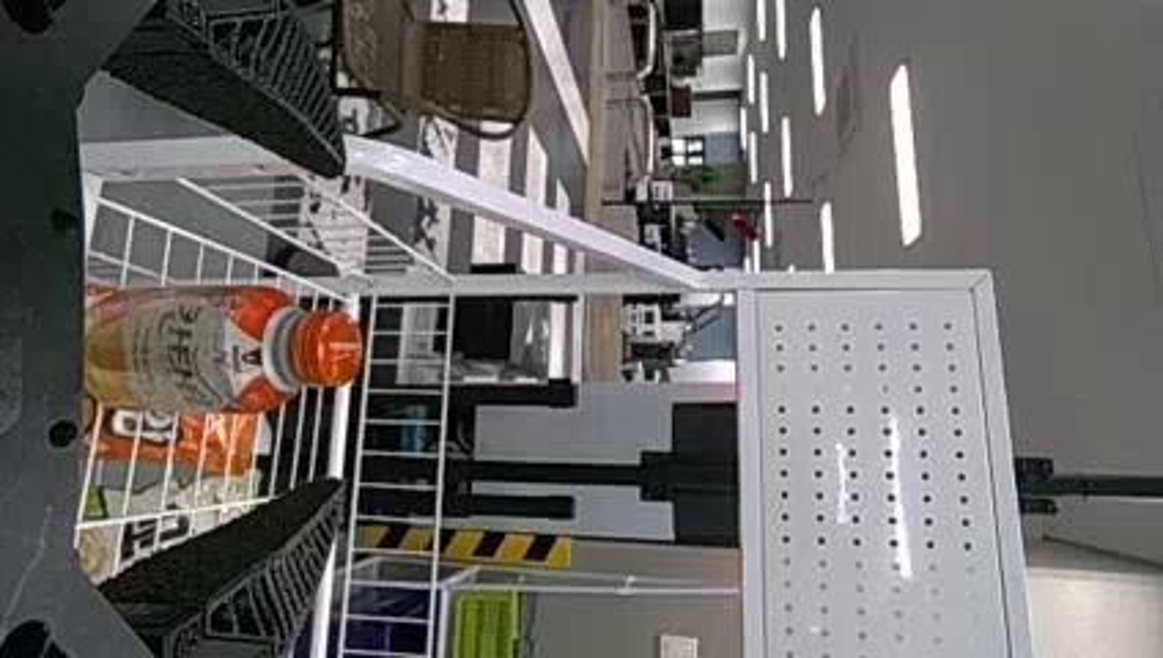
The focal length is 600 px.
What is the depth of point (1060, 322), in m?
2.439
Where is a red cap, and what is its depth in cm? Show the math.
Pixel: (327, 344)
Edge pixels: (327, 313), (327, 385)
Size in the image = 385 − 313 = 72 px
Actual size ≈ 3.5 cm
Distance from the camera = focal length × actual size / size in the image = 600 × 3.5 / 72 = 29.2 cm
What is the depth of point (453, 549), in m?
2.134
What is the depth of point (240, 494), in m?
0.540
